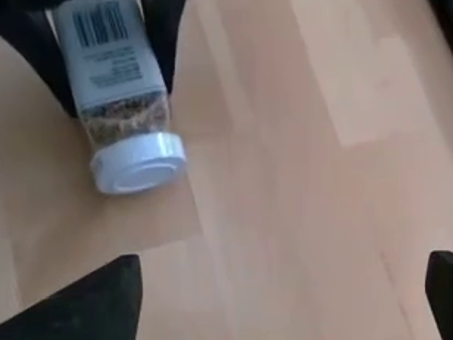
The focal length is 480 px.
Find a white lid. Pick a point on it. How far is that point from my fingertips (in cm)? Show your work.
Where the fingertips would meet: at (283, 281), depth ≈ 10.9 cm
White lid: at (140, 162), depth ≈ 21.9 cm
Ahead = object depth - fingertip depth = 21.9 - 10.9 = 11.0 cm
Right of the fingertips ≈ -5.4 cm
Down from the fingertips ≈ -3.5 cm
Total distance = √(ahead² + right² + down²) = √(11.0² + (-5.4)² + (-3.5)²) = 12.7 cm
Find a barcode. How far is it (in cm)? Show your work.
Location: (97, 21)
Opposite edges: (77, 31), (122, 18)
Size in the image = √((122 - 77)² + (31 - 18)²) = 47 px
True size ≈ 2.2 cm
Depth = focal length × true size / size in the image = 480 × 2.2 / 47 = 22.5 cm
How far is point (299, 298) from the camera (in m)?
0.256
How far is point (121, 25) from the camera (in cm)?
23.1
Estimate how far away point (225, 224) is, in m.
0.260
